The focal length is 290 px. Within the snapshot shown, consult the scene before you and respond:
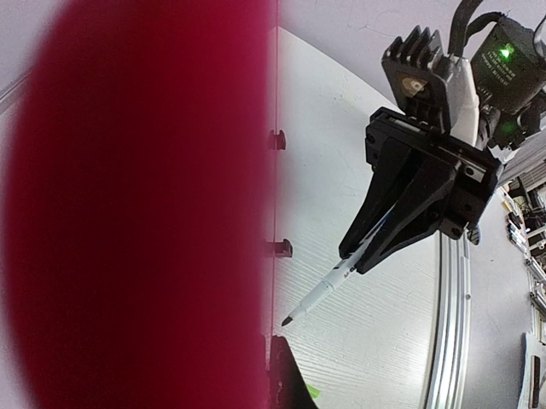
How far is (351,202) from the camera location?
1.389ft

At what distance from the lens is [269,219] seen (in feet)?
1.147

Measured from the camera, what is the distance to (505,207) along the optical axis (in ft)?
2.376

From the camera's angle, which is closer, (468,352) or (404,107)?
(404,107)

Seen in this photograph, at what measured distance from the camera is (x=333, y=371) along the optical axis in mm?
291

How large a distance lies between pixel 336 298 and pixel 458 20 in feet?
1.039

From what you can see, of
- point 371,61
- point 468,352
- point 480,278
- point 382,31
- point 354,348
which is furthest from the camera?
point 371,61

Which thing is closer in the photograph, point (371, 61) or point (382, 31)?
point (382, 31)

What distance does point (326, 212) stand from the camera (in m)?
0.393

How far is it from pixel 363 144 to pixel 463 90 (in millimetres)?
395

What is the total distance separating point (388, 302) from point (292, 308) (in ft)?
0.514

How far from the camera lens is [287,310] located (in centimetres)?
30.6

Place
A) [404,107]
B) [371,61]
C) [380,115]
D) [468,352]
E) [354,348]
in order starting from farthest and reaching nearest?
[371,61] → [468,352] → [354,348] → [380,115] → [404,107]

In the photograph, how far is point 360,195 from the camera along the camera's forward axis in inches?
17.30

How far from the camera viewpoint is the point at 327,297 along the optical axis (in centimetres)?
33.3

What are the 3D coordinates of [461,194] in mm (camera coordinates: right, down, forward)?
(130, -3, 162)

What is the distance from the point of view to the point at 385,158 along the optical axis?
0.568 ft

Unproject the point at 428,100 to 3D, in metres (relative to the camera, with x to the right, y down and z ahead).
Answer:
(0.079, -0.048, 0.120)

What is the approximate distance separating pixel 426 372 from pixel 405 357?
5.8 centimetres

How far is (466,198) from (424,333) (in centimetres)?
31.6

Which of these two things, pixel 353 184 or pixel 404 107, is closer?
pixel 404 107

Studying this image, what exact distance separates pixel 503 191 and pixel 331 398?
37.09 inches

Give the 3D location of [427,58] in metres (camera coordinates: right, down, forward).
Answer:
(0.068, -0.059, 0.099)
